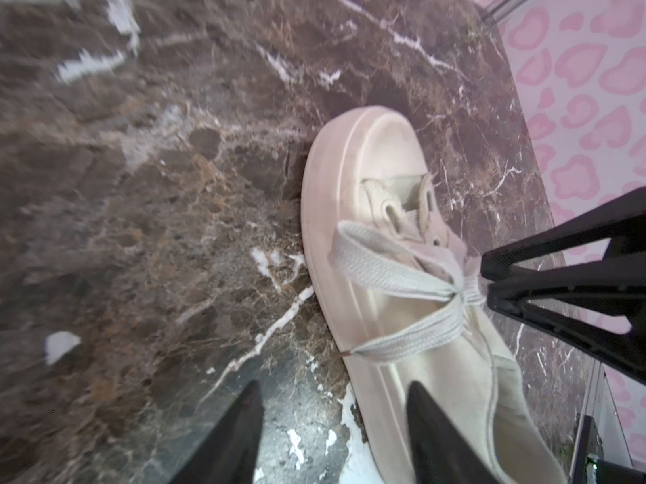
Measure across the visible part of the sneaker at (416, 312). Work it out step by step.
Actual size ≈ 9.1 cm
Edge pixels: (336, 343), (479, 288)
Apparent size = √((479 − 336)² + (343 − 288)²) = 153 px
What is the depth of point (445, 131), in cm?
32.8
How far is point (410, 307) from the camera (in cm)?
14.7
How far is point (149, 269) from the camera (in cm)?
12.1
